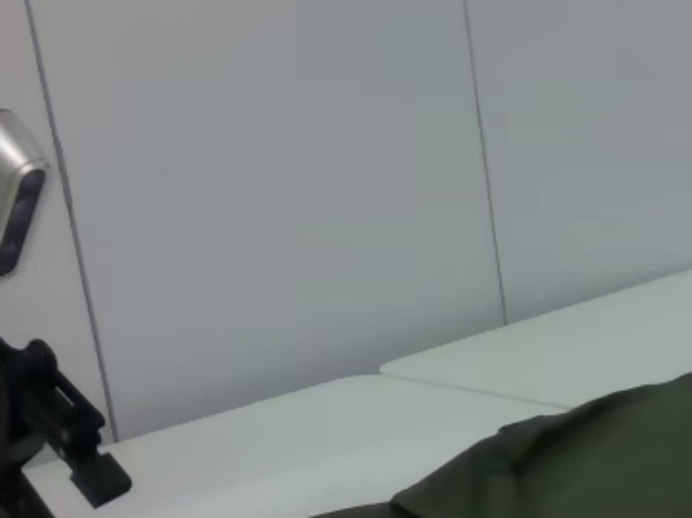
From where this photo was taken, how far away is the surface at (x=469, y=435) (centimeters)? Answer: approximately 76.0 cm
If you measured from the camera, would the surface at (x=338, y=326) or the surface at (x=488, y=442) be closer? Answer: the surface at (x=488, y=442)
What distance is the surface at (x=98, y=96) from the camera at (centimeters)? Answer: approximately 93.6 cm
